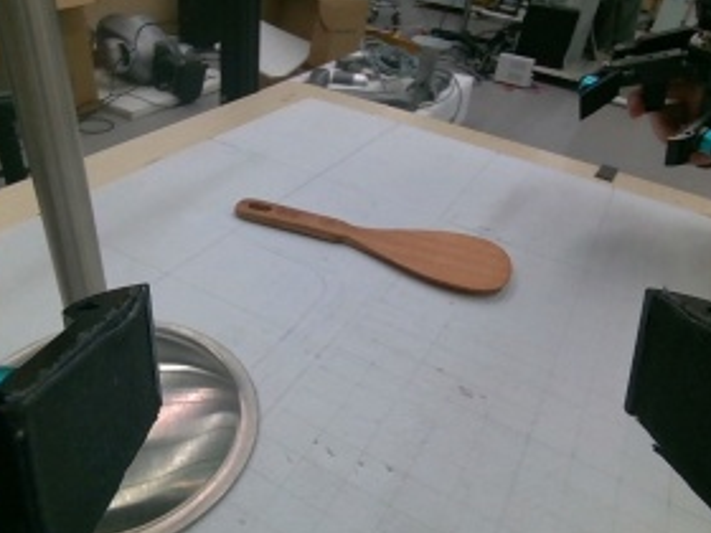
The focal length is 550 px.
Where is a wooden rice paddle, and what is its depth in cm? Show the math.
Pixel: (450, 260)
Edges: (236, 206), (510, 274)
Size in the image = √((510 − 236)² + (274 − 206)²) = 282 px
True size ≈ 22.1 cm
Depth = focal length × true size ÷ size in the image = 550 × 22.1 ÷ 282 = 43.1 cm
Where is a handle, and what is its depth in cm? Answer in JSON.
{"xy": [257, 211], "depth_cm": 44.6}
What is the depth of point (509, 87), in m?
3.216
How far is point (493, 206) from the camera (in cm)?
51.5
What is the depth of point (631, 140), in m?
2.660
